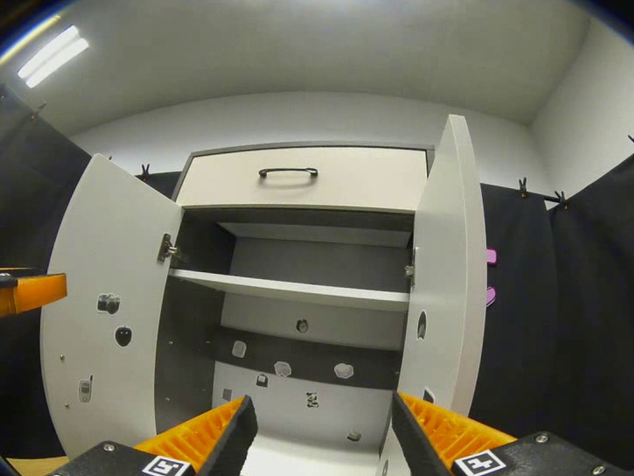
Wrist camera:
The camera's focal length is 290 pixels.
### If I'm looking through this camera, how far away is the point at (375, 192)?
18.2 inches

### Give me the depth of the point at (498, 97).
66.8 inches

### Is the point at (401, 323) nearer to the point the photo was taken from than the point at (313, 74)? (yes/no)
Yes

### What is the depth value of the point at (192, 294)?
22.8 inches

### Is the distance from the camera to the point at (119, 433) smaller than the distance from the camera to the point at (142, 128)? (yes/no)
Yes

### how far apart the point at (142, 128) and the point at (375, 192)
114.7 inches

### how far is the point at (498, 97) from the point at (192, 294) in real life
102.2 inches

